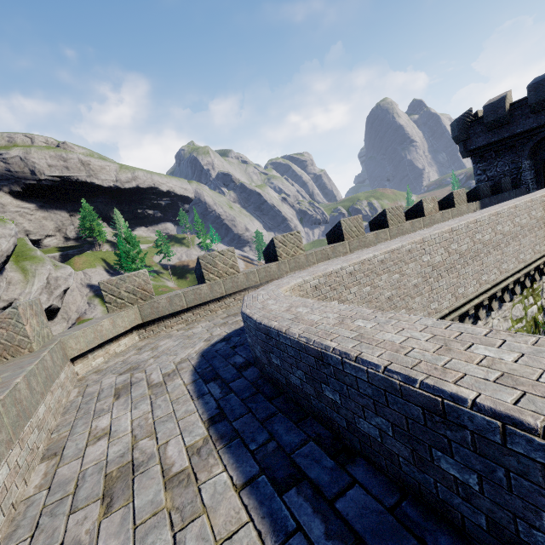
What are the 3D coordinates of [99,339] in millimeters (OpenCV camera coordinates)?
(-4340, 1674, 6824)

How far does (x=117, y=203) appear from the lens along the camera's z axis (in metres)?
75.4

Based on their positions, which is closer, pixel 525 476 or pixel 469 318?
pixel 525 476

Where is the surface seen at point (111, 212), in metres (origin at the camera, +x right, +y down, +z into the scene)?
(-44.82, -16.67, 75.69)

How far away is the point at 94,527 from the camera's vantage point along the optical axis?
2428 millimetres

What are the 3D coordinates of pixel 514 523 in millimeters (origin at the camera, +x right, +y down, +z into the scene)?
(1242, 1285, 1396)

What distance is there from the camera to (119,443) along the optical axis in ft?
11.5

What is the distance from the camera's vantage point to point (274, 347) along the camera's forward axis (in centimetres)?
351

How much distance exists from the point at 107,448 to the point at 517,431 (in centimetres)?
420

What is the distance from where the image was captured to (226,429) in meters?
3.30

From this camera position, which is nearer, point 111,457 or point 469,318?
point 111,457

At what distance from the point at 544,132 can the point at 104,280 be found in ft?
90.6

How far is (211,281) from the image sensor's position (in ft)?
31.2

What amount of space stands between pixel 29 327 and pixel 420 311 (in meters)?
9.46

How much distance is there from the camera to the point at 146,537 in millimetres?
2211

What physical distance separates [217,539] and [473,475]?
6.15 ft

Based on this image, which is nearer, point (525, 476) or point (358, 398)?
point (525, 476)

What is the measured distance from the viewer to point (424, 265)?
318 inches

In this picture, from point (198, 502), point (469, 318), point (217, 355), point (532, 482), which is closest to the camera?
point (532, 482)

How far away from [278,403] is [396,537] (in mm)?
1905

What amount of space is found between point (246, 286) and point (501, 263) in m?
9.55

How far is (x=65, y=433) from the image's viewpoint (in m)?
4.12

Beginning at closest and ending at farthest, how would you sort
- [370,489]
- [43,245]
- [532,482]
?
[532,482]
[370,489]
[43,245]
